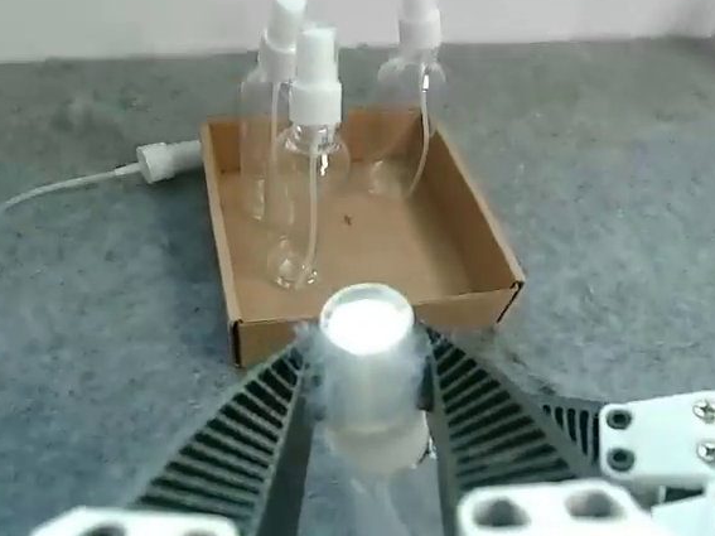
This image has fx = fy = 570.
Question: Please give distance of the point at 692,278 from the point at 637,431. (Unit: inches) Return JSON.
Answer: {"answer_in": 13.2}

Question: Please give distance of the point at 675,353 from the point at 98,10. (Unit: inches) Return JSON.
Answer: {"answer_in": 21.4}

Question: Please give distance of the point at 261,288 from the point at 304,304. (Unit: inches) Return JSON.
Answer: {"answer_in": 1.3}

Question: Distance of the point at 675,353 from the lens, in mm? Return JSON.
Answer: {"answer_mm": 386}

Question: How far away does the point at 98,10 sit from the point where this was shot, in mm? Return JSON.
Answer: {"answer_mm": 511}

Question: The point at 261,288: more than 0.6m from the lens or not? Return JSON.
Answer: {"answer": false}

